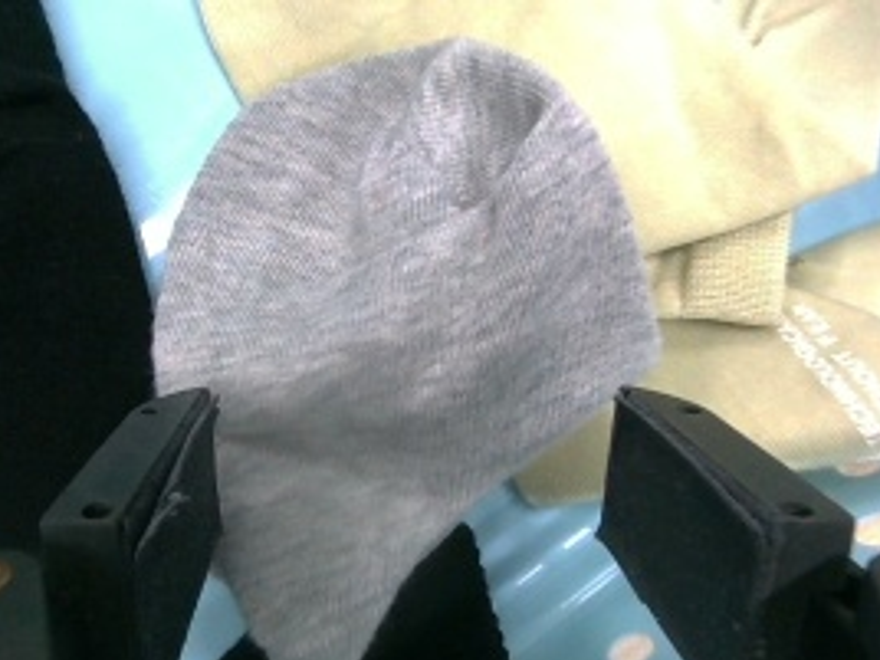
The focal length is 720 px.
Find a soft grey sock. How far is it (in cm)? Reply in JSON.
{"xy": [405, 316], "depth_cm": 9.3}
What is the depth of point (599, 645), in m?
0.138
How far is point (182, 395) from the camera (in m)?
0.093
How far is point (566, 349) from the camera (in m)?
0.098
